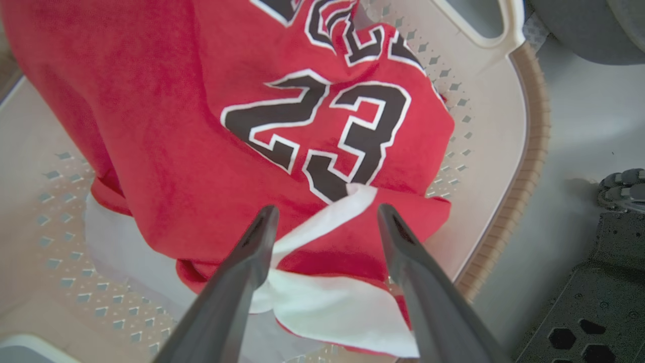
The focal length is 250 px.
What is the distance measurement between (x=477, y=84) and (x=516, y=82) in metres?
0.024

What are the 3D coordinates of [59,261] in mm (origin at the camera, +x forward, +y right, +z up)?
(134, -154, -40)

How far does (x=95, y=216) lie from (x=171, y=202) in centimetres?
7.5

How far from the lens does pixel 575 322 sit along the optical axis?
25.7 centimetres

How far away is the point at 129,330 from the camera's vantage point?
14.5 centimetres

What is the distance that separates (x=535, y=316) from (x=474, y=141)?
28.5cm

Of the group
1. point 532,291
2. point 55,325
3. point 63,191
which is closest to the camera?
point 55,325

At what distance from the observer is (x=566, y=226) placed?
0.315m

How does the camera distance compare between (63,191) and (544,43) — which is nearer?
(63,191)

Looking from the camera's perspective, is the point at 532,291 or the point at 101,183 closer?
the point at 101,183

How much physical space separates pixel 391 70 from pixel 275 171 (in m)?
0.085

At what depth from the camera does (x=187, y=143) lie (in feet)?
0.438

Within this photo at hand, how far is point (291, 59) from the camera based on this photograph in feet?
0.382

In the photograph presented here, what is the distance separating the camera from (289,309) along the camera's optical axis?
0.120 m

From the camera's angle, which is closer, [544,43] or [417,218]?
[417,218]

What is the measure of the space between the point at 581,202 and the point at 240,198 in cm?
44.2

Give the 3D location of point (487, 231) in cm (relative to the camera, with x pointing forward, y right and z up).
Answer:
(13.6, 9.2, -2.1)

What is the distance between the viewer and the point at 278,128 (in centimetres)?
12.7

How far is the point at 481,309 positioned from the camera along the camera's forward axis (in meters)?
0.287

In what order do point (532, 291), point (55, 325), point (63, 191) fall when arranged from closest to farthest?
point (55, 325), point (63, 191), point (532, 291)

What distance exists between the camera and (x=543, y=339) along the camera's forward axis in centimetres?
27.4

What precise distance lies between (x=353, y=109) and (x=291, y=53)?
0.134ft

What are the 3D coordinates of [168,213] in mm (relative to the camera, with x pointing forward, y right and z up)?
(138, -88, -12)
